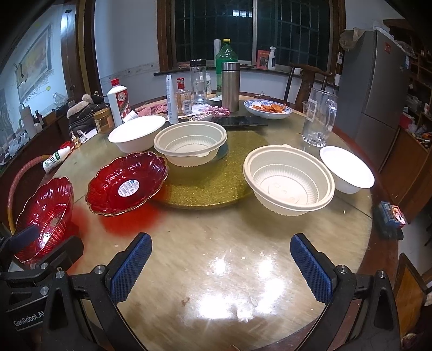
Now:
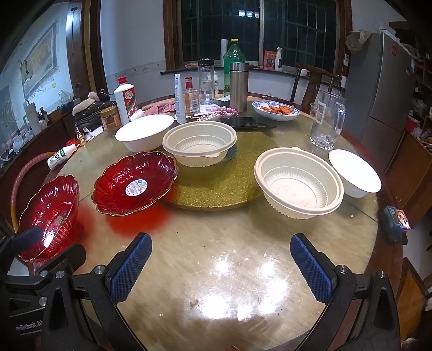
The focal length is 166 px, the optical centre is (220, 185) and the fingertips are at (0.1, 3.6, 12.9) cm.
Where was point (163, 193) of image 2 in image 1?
[153, 192]
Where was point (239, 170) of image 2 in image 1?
[229, 169]
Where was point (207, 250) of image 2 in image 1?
[198, 248]
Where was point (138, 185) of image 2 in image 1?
[130, 186]
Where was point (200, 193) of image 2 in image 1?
[191, 192]
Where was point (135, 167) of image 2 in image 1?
[128, 168]
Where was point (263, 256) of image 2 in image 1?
[254, 254]
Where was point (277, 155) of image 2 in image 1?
[267, 153]
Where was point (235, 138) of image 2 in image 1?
[225, 137]
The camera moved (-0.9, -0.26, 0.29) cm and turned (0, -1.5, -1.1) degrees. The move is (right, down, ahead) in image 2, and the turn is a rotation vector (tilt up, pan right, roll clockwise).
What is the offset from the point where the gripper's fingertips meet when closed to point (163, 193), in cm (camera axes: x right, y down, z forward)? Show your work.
Same point in image 1: (153, 192)
Lens distortion: small
With the camera's turn undone = (153, 192) rotated by (0, 1.5, 1.1) degrees = (158, 191)
Disparity in x = 158 - 163 = -5 px, too small to triangulate
Depth by eye: about 22.6 cm
Right of the camera: about -8.1 cm
Down from the camera: about 1.0 cm
Offset = (right, down, depth) - fingertips = (-8.1, 1.0, 22.6) - (0.1, 3.6, 12.9) = (-8.2, -2.6, 9.7) cm
Is that point where the fingertips would close? no
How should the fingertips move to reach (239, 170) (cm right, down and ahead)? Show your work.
Same point in image 1: (229, 169)
Lens distortion: small
With the camera's turn undone = (229, 169) rotated by (0, 1.5, 1.1) degrees = (234, 169)
Disparity in x = 234 - 239 = -5 px, too small to triangulate
Depth by eye: about 32.5 cm
Right of the camera = (x - centre x) * depth / focal length = (239 - 220) * 32.5 / 166 = 3.7 cm
Down from the camera = (y - centre y) * depth / focal length = (170 - 185) * 32.5 / 166 = -2.9 cm
Offset = (right, down, depth) - fingertips = (3.7, -2.9, 32.5) - (0.1, 3.6, 12.9) = (3.6, -6.5, 19.6) cm
Is that point where the fingertips would close? no
